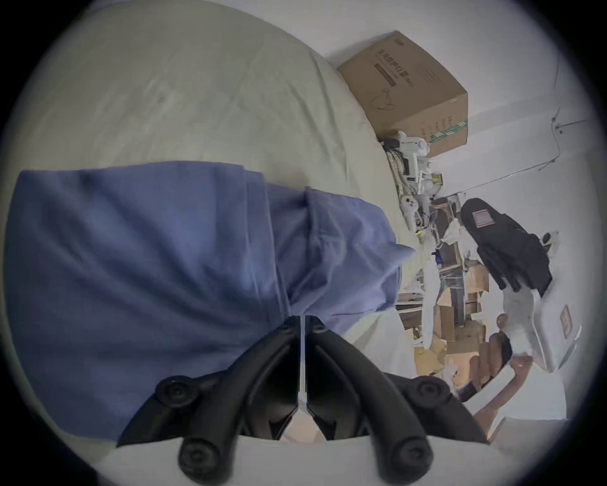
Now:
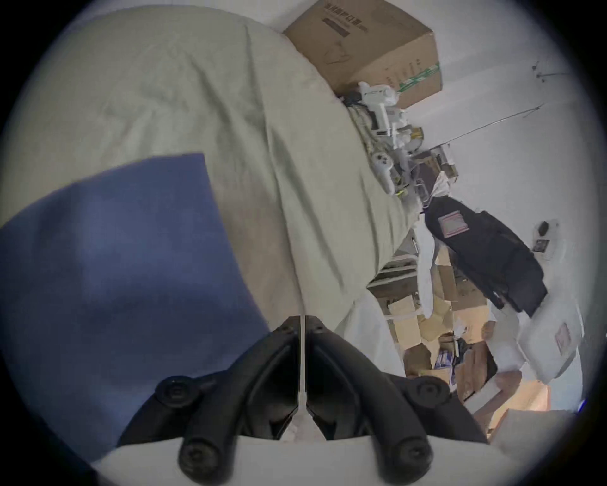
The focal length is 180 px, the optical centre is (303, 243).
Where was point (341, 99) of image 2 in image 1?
[382, 143]
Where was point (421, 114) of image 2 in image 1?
[444, 162]
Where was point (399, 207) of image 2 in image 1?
[417, 245]
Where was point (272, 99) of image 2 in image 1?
[345, 140]
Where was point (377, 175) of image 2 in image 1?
[404, 215]
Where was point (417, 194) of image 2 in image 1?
[432, 235]
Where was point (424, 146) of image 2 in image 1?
[442, 192]
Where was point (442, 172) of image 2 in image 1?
[455, 219]
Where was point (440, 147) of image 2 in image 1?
[456, 195]
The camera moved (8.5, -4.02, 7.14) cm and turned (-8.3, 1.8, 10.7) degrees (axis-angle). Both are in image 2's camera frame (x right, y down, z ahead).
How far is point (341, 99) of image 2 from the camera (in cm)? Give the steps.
In image 1: (382, 143)
Lens distortion: too large to triangulate
Depth by eye ≈ 51.2 cm
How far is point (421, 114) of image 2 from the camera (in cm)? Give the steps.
In image 1: (444, 162)
Lens distortion: too large to triangulate
Depth by eye ≈ 176.1 cm
